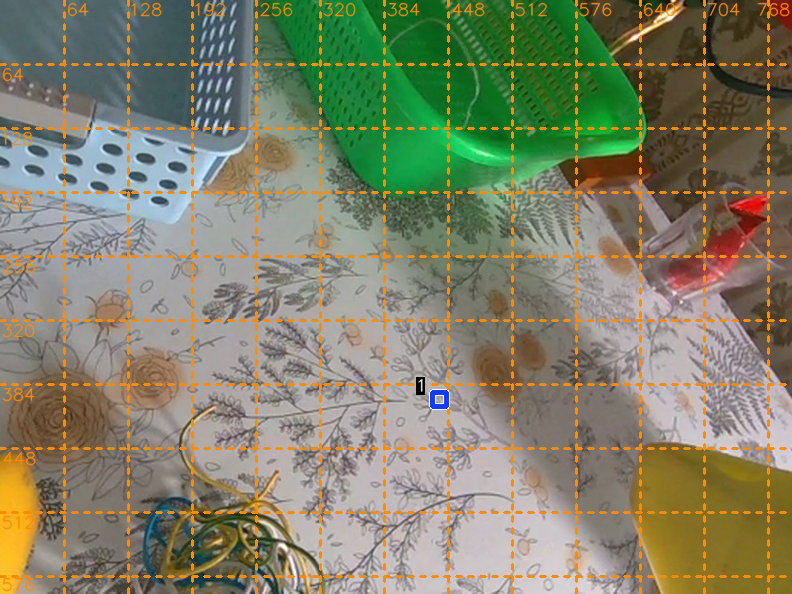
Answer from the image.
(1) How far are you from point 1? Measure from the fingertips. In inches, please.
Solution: roughly 10.7 inches
